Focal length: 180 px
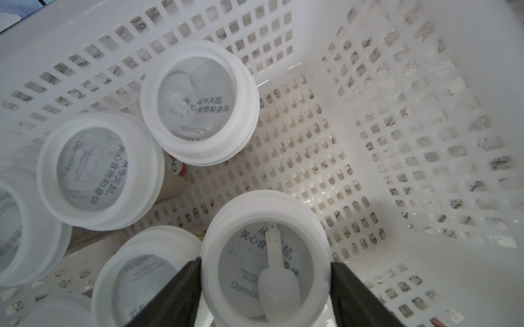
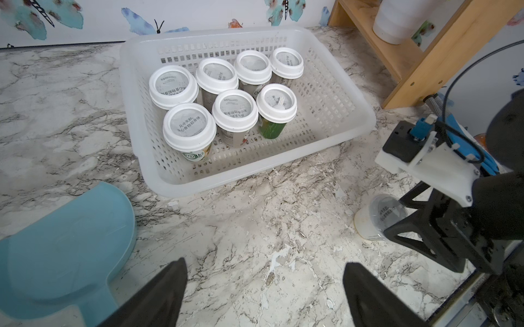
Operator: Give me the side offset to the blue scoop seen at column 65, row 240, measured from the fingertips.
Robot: left: 0.262 m
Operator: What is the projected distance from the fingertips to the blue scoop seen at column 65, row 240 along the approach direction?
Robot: about 0.112 m
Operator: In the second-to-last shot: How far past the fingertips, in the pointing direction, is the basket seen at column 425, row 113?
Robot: about 0.041 m
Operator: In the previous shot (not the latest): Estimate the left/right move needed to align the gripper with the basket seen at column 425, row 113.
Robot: right: 0.090 m
